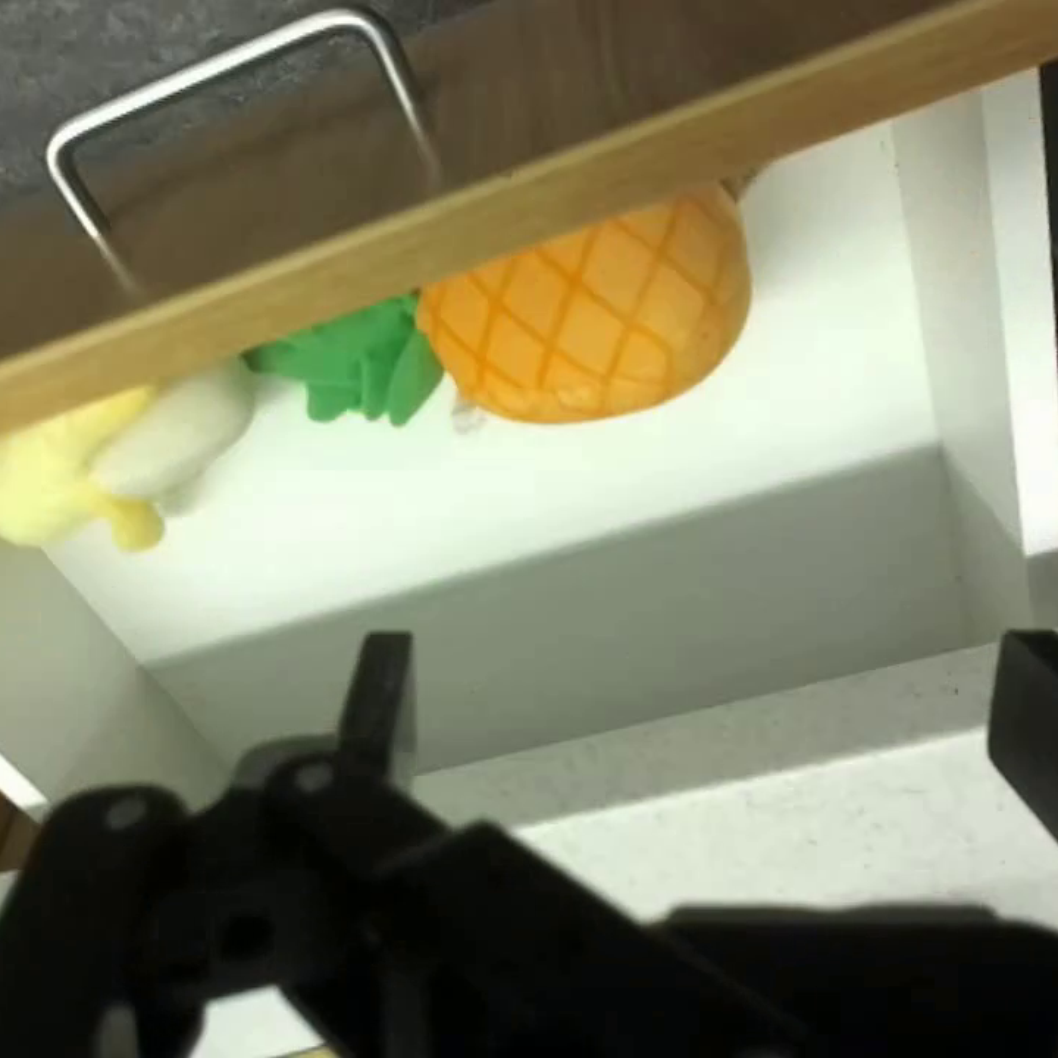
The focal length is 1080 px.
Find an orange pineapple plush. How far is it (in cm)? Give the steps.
Location: (588, 325)
Endpoints: (451, 375), (749, 270)
Size in pixels = sqrt((749 - 451)^2 + (375 - 270)^2) = 316 px
Actual size: about 9.2 cm
Depth = focal length * actual size / size in pixels = 1080 * 9.2 / 316 = 31.4 cm
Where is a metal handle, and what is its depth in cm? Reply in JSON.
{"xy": [93, 218], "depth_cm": 31.2}
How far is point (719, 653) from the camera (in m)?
0.484
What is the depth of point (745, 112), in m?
0.215
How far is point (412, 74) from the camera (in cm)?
28.5
